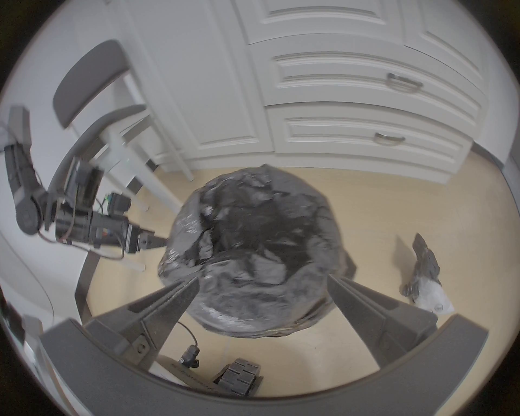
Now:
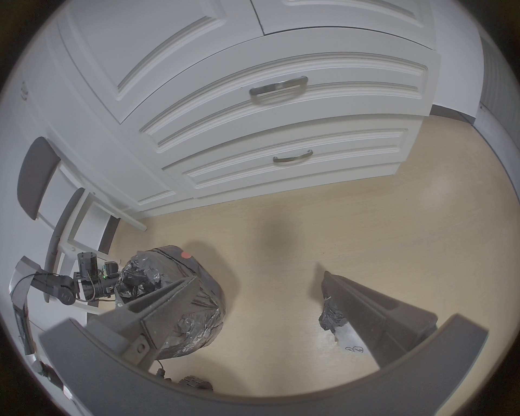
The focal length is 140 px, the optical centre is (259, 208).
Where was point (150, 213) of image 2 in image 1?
[205, 164]
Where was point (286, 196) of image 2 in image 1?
[365, 175]
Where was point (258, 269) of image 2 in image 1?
[343, 232]
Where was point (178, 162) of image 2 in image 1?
[290, 106]
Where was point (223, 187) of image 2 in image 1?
[315, 148]
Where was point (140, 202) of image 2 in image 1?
[203, 146]
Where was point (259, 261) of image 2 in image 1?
[345, 224]
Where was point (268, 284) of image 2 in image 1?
[355, 247]
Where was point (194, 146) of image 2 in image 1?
[320, 95]
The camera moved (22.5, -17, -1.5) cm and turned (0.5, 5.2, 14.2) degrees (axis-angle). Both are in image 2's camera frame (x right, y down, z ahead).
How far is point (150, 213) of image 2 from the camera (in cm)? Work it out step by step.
Same point in image 1: (205, 164)
Lens distortion: too large to triangulate
Estimated depth ≈ 67.7 cm
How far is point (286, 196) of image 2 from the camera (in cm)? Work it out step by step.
Same point in image 1: (365, 175)
Lens distortion: too large to triangulate
Estimated depth ≈ 50.6 cm
